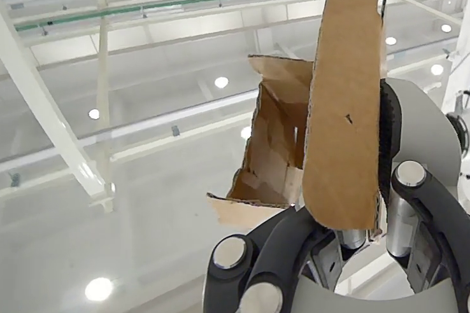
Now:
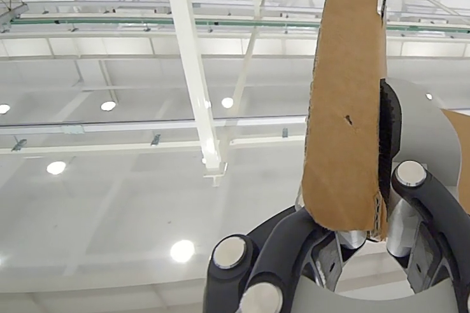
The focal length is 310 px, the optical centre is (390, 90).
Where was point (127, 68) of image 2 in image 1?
out of view
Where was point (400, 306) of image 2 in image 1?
on the gripper
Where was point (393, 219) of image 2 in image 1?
on the gripper
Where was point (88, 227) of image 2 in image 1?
out of view
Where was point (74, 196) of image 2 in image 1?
out of view
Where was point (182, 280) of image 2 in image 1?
out of view
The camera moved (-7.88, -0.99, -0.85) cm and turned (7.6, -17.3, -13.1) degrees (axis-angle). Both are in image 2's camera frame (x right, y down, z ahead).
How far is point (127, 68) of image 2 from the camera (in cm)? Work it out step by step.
In image 1: out of view, so can't triangulate
Estimated depth ≈ 441.5 cm
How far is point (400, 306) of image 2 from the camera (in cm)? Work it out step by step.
In image 1: it moves with the camera, so can't triangulate
Estimated depth ≈ 6.3 cm
